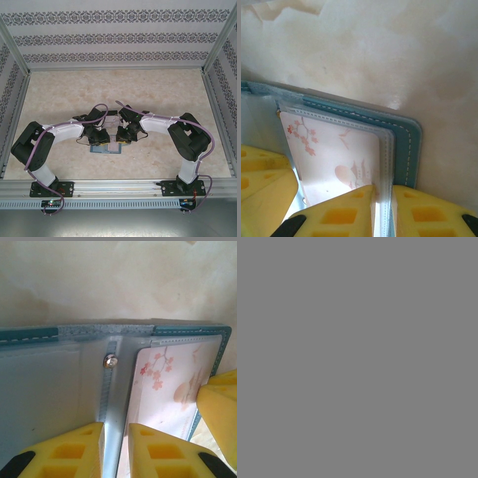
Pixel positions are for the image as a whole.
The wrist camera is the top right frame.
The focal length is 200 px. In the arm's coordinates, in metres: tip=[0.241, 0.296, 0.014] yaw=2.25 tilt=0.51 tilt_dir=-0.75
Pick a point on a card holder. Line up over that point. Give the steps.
Card holder: pixel (408, 143)
Going straight down, the gripper lands at: (385, 193)
Error right in the image ≈ 0.009 m
Error up in the image ≈ 0.032 m
Image right, in the arm's axes = (cos(yaw), sin(yaw)) = (cos(2.25), sin(2.25)) = (-0.628, 0.778)
Image up, in the arm's axes = (-sin(yaw), cos(yaw)) = (-0.778, -0.628)
Move = error right × image right + error up × image up = 0.009 × (-0.628, 0.778) + 0.032 × (-0.778, -0.628) = (-0.031, -0.013) m
Goal = tip + move = (0.241, 0.296) + (-0.031, -0.013) = (0.210, 0.283) m
Distance to move = √((-0.031)² + (-0.013)²) = 0.034 m
Lined up before moving (within 0.02 m)? 0.034 ≥ 0.02, so no
